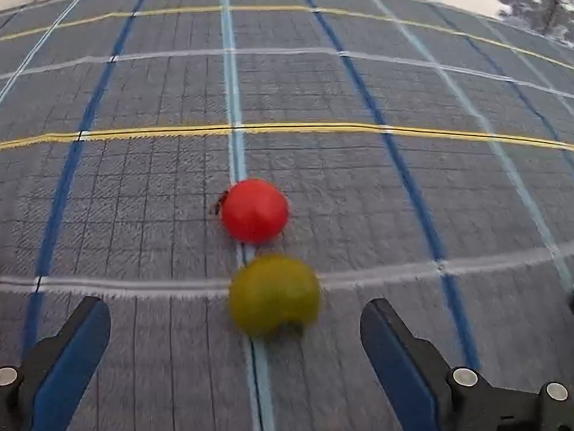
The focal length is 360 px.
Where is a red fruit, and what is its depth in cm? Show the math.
Location: (254, 211)
Edges: (229, 187), (278, 236)
Size in the image = √((278 - 229)² + (236 - 187)²) = 69 px
True size ≈ 3.2 cm
Distance = focal length × true size / size in the image = 360 × 3.2 / 69 = 16.7 cm
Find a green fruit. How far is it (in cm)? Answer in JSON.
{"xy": [274, 295], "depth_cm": 12.9}
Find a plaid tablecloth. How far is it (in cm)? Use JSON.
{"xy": [351, 86], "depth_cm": 27.0}
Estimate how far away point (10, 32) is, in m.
0.365
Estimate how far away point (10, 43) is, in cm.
34.2
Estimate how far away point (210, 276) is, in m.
0.167
